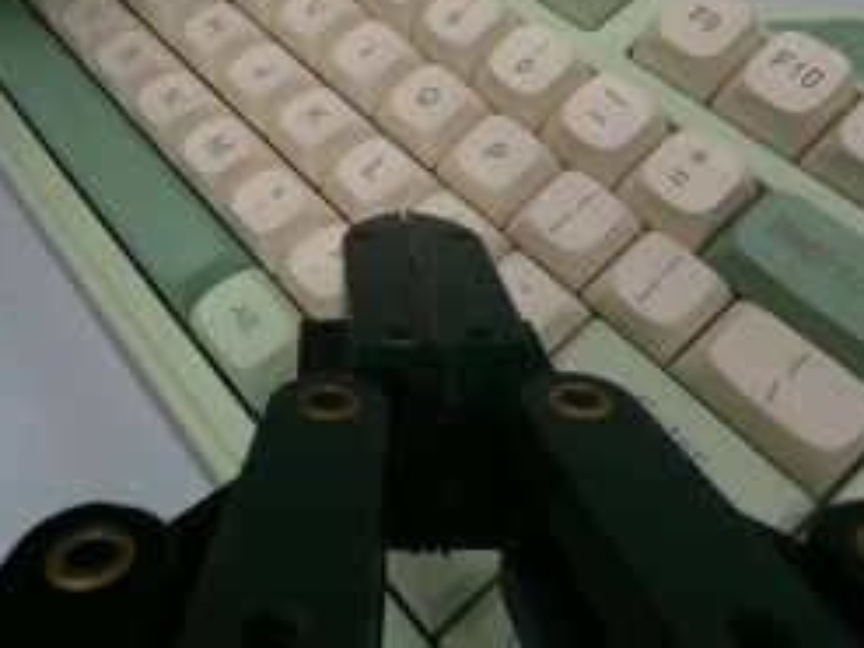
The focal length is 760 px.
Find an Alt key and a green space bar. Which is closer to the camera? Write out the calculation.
Alt key: pixel (246, 320), depth ≈ 13.9 cm
Green space bar: pixel (85, 138), depth ≈ 16.9 cm
Comparison: 13.9 < 16.9
Closer: Alt key
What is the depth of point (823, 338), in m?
0.118
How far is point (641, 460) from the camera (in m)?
0.061
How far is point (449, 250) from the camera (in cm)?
9.7
